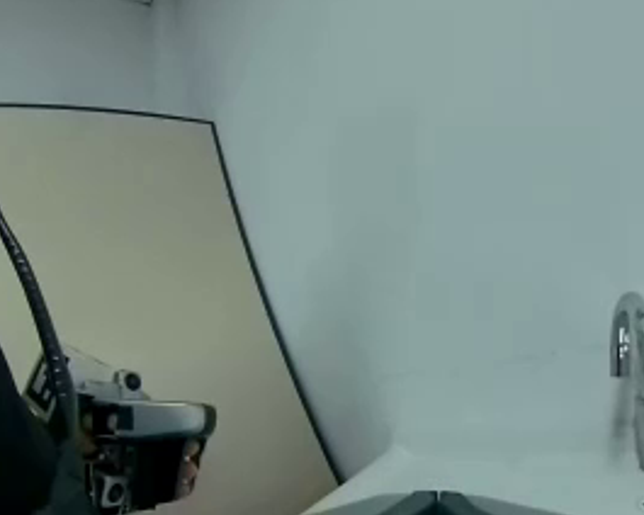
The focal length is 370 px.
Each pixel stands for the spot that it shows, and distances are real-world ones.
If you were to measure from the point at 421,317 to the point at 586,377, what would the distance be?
12.53 inches

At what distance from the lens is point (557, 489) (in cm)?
37.6

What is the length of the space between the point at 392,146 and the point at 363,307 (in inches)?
13.02

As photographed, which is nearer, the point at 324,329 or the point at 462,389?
the point at 462,389

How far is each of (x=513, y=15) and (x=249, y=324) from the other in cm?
88.0

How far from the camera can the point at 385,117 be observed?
0.71 metres

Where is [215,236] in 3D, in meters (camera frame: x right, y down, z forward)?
(-0.287, -0.057, 1.036)

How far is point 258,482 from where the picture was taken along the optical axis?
2.519 feet

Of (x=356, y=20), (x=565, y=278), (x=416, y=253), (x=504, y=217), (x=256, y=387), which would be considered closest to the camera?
(x=565, y=278)

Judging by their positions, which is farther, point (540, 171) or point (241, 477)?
point (241, 477)

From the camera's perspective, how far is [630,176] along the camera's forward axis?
0.39 m

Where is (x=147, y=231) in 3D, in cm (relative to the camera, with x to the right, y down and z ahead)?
(-43.0, -6.8, 93.2)

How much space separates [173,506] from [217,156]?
93.4 centimetres

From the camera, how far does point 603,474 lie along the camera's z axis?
350mm

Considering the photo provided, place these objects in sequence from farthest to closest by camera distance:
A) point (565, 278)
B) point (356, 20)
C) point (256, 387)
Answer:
point (256, 387), point (356, 20), point (565, 278)

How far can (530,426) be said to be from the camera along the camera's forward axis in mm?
496

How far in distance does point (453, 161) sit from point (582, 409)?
47.0cm

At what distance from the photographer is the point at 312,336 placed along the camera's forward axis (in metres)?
0.91

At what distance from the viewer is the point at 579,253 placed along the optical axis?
1.455ft

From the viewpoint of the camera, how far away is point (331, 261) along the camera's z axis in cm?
84.0

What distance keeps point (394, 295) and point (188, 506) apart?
0.61 m

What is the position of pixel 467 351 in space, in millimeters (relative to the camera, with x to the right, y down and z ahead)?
(249, 163, 590)

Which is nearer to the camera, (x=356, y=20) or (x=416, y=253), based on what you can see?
(x=416, y=253)
